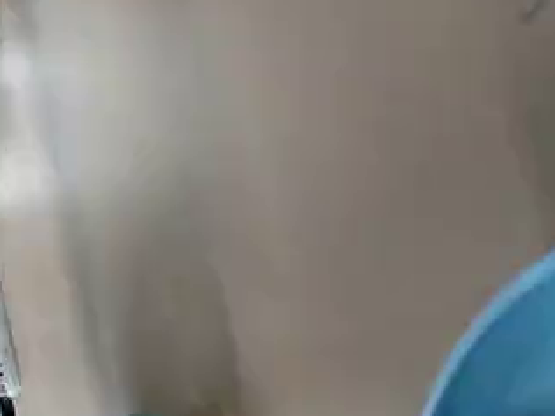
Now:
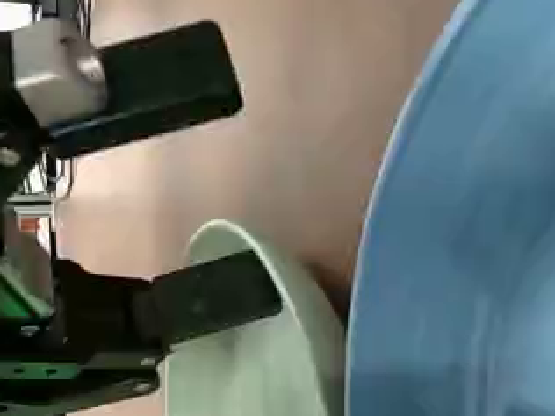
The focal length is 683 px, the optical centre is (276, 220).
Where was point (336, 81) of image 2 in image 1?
[144, 204]
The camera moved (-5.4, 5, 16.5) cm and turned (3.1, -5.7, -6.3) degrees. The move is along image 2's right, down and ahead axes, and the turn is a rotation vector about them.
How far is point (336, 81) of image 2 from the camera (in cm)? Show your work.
In image 1: (144, 204)
Lens distortion: small
With the camera's turn undone = (144, 204) rotated by (-3.1, 5.7, 6.3) degrees = (214, 230)
Parallax in y = 230 − 81 = 149 px
Pixels from centre = 230 − 220 = 10 px
Depth = (focal length × move down − pixels from centre × move ahead) ÷ parallax = (683 × 5 − 10 × 16.5) ÷ 149 = (3415 − 165) ÷ 149 = 3250 ÷ 149 = 21.8 cm
